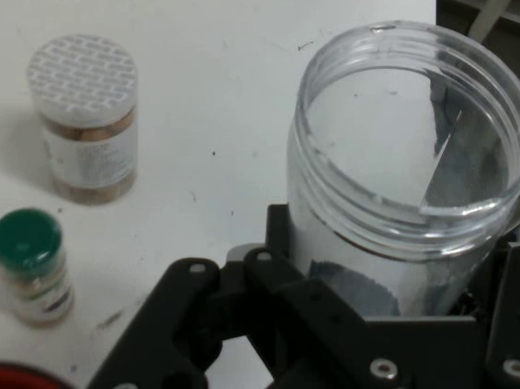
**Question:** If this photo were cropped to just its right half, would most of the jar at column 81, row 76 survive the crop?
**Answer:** No.

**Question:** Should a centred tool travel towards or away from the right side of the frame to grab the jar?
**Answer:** Away from.

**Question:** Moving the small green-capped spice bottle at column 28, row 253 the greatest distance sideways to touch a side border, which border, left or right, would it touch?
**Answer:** Right.

